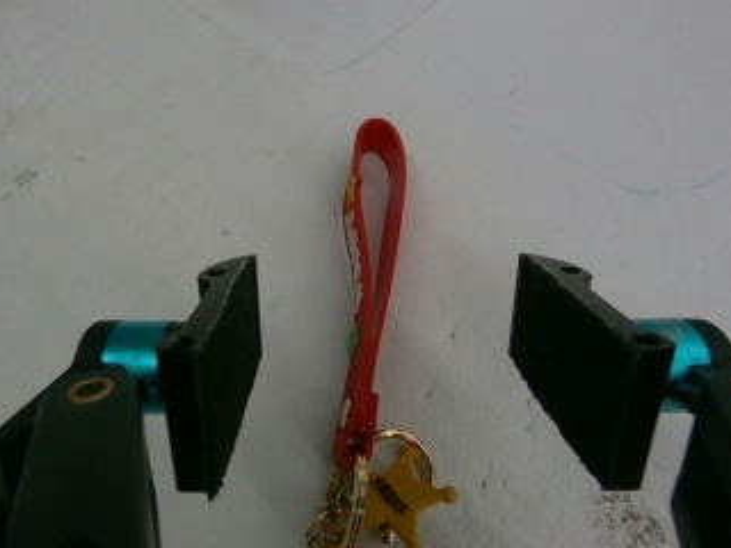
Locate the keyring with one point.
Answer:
(378, 492)

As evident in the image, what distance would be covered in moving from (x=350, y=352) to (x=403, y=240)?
0.138 feet

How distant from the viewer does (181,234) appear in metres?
0.164

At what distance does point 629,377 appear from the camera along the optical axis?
0.236 ft

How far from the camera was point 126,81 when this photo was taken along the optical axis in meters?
0.193

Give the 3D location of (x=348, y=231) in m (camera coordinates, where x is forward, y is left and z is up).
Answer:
(0.160, 0.006, 0.014)

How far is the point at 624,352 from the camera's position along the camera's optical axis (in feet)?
0.238

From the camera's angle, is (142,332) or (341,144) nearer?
(142,332)

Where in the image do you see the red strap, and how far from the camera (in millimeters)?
[375, 309], 147 millimeters

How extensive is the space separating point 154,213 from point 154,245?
0.013 metres

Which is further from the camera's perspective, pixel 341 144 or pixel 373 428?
pixel 341 144

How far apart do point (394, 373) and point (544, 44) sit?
0.144m

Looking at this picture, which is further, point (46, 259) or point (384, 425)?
point (46, 259)

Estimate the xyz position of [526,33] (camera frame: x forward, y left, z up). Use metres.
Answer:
(0.201, -0.064, 0.096)

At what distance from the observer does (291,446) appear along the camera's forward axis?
0.446 feet

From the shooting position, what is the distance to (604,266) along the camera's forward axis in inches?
6.28

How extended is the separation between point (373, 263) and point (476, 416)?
55mm

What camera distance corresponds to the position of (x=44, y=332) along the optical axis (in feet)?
0.488

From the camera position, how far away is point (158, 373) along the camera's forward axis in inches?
2.58
